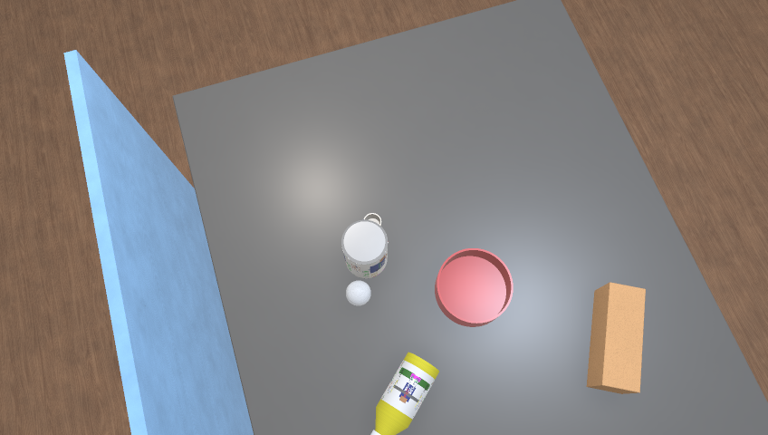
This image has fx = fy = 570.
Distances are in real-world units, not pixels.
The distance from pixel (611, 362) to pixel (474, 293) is 24.0 cm.
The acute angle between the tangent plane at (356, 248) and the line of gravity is 90 deg.
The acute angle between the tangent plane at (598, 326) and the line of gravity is 0 deg.
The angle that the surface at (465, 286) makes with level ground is 0 deg.
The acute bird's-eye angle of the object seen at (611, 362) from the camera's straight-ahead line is 11 deg.
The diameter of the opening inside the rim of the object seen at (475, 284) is 12.0 cm.
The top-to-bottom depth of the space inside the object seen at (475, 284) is 4.0 cm.
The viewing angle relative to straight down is 18 deg.
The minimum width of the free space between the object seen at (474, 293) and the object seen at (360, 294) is 11.0 cm.
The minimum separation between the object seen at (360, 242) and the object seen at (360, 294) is 0.9 cm.
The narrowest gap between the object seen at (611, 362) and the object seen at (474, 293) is 14.7 cm.
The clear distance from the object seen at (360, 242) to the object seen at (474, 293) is 9.0 cm.
